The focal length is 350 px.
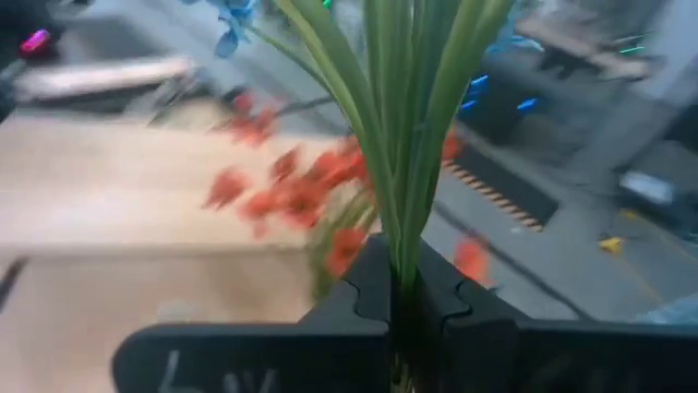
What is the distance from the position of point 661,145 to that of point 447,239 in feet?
8.282

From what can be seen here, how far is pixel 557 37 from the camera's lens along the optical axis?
2.800m

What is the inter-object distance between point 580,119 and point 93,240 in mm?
3668

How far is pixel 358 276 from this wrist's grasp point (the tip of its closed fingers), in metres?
0.033

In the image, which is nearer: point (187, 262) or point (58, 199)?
point (58, 199)

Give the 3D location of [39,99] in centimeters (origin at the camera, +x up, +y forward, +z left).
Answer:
(16.7, 61.4, 54.1)

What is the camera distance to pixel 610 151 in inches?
125.12

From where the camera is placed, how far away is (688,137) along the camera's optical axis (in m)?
2.905

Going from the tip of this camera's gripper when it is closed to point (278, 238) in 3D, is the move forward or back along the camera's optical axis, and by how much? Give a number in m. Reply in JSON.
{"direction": "forward", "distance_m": 0.250}

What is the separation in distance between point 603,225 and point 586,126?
109.9cm

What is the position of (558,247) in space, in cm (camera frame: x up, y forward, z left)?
(-31.7, 214.0, -128.6)

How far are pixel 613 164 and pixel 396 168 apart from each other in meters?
3.944

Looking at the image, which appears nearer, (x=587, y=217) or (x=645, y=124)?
(x=587, y=217)

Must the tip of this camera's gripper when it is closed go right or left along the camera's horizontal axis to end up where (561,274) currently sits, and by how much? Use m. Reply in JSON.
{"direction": "right", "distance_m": 1.179}

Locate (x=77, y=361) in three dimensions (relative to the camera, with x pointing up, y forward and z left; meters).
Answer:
(-0.171, 0.359, 0.277)

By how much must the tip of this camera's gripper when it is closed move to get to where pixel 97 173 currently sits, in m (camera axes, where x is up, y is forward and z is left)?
(0.041, 0.249, 0.266)

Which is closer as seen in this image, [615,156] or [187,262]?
[187,262]

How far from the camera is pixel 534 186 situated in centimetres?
263.1

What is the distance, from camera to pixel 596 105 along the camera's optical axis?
9.873 ft

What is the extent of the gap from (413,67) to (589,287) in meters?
2.336

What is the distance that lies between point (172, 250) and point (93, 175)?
12.5cm

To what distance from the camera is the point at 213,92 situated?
75.4 cm

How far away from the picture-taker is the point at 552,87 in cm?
295.4

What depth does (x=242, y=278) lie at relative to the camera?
480 mm

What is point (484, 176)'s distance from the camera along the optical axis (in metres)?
2.542

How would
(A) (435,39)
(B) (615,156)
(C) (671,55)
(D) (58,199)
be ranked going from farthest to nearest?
(B) (615,156) → (C) (671,55) → (D) (58,199) → (A) (435,39)

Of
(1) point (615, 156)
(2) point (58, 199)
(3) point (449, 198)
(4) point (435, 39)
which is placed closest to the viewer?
(4) point (435, 39)
